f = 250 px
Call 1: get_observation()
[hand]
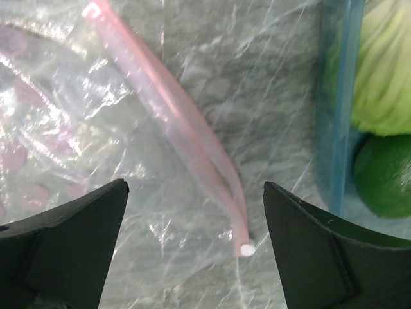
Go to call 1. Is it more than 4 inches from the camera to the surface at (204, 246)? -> yes
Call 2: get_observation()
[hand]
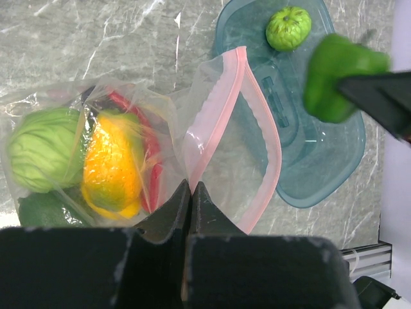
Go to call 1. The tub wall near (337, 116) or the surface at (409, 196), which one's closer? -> tub wall near (337, 116)
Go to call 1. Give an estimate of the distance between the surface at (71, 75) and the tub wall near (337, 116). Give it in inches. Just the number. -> 7.3
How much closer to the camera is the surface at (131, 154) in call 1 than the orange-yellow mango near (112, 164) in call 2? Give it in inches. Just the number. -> 1.5
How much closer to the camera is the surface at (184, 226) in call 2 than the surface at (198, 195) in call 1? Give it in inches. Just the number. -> 6.0
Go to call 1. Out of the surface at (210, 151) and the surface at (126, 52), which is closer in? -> surface at (126, 52)
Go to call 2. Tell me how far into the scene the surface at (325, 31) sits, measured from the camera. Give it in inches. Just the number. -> 21.7
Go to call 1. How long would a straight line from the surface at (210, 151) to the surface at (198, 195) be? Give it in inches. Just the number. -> 1.8
